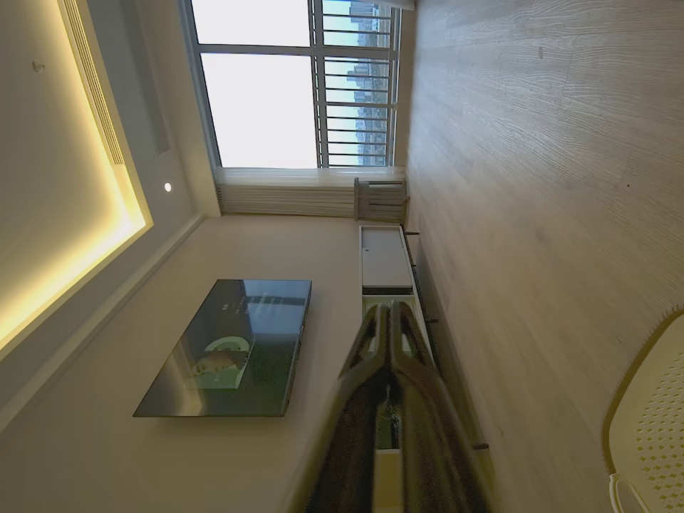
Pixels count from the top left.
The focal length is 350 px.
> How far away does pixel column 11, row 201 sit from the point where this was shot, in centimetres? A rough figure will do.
Pixel column 11, row 201 sits 243 cm from the camera.
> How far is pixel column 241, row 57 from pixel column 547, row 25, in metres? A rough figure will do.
In the real scene, pixel column 241, row 57 and pixel column 547, row 25 are separated by 3.93 m, point to point.
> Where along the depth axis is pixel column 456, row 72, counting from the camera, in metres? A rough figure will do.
The range from the camera to pixel column 456, row 72 is 1.78 m.
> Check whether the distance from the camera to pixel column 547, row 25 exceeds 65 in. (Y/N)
N
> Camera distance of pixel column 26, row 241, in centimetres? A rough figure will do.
Pixel column 26, row 241 sits 249 cm from the camera.
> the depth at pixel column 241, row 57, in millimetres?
Seen from the camera, pixel column 241, row 57 lies at a depth of 4046 mm.
